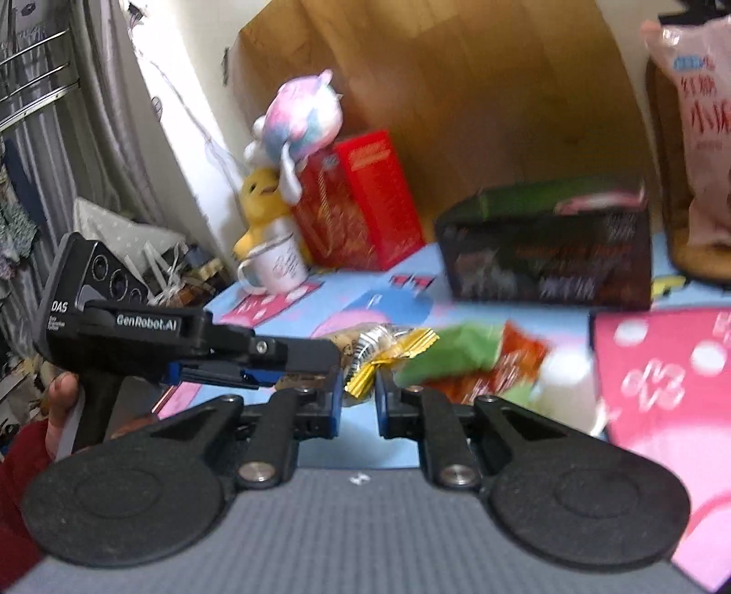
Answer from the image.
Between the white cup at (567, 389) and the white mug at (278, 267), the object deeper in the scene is the white mug.
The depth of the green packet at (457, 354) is 22.1 centimeters.
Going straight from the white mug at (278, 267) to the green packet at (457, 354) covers 40.6 centimeters.
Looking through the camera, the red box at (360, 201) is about 45.5 centimeters away.
